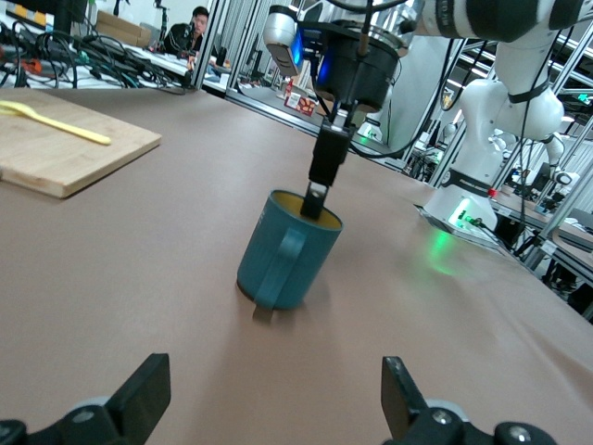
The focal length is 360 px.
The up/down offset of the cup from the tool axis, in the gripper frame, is 27 mm up.
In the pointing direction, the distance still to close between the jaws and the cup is 150 mm.
